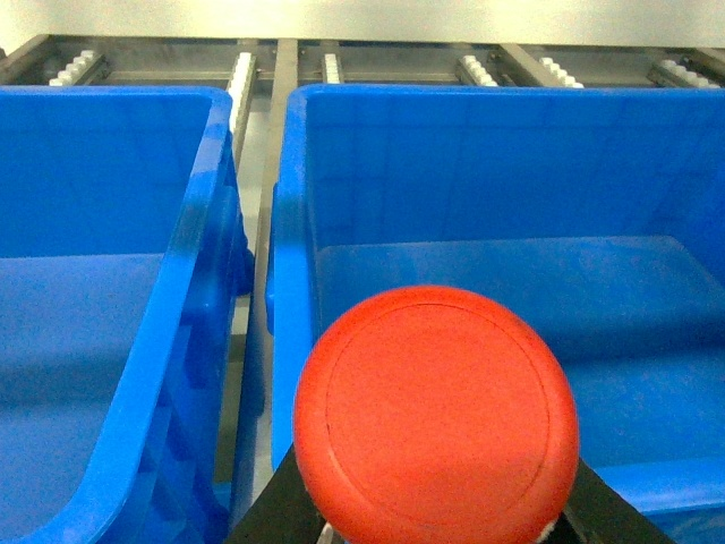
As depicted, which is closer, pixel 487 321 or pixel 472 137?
pixel 487 321

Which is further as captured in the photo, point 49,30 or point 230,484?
point 49,30

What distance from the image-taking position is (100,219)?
400 millimetres

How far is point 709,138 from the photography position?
41.6 cm

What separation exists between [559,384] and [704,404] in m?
0.40

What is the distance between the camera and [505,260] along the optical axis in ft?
1.51

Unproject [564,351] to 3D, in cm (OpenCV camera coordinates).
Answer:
(16.6, 5.8, 39.2)

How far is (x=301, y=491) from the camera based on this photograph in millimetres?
66

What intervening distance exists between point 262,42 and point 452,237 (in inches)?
26.60

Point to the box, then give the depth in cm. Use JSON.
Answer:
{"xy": [284, 227], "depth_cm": 22.8}

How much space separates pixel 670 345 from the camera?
40.3 centimetres

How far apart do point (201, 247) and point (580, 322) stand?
339 millimetres

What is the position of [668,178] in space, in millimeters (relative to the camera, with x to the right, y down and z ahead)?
(292, -105, 444)

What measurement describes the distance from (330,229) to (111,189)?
0.19m

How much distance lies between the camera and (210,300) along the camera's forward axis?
0.748ft

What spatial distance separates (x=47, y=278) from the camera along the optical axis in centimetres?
40.8

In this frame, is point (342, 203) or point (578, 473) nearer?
point (578, 473)

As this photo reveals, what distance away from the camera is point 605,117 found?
0.39 metres
